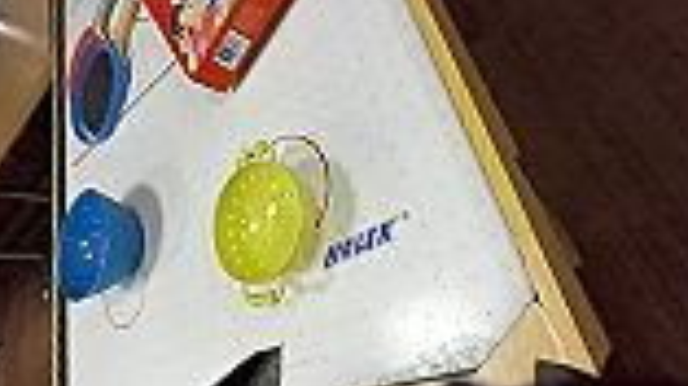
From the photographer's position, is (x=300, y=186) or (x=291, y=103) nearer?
(x=300, y=186)

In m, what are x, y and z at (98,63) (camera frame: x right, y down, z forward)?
(-0.463, -0.245, 0.747)

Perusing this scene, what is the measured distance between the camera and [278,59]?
46.2cm

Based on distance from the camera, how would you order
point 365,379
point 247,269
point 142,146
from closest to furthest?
point 365,379, point 247,269, point 142,146

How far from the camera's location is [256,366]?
10.3 centimetres

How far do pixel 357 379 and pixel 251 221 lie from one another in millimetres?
187

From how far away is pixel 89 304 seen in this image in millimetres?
641

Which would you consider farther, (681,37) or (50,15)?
(50,15)

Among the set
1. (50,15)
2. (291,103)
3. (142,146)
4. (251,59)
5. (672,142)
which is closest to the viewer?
(291,103)

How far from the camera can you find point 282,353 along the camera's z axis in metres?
0.388

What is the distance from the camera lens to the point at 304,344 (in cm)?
37.4

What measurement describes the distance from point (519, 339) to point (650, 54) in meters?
0.960

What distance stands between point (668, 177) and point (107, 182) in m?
1.108

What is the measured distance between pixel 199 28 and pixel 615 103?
923 millimetres

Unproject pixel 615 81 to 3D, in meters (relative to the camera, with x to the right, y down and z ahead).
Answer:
(0.639, -0.264, 0.927)

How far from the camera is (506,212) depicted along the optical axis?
0.264 meters

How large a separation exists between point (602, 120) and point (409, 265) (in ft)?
2.809

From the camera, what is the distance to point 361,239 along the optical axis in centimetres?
35.2

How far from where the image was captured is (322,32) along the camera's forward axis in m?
0.423

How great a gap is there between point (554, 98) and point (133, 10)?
963mm

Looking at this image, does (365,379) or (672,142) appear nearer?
(365,379)

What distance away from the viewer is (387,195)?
0.342 metres

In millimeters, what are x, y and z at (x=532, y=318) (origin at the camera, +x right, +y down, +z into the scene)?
(118, 79, 248)
